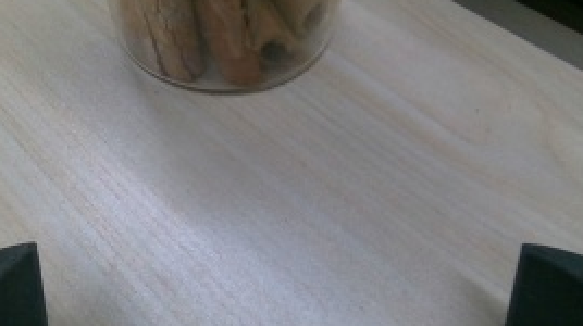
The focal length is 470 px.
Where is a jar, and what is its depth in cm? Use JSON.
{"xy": [225, 29], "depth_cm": 11.1}
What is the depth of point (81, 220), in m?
0.110
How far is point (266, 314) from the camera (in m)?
0.100
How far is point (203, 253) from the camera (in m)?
0.106
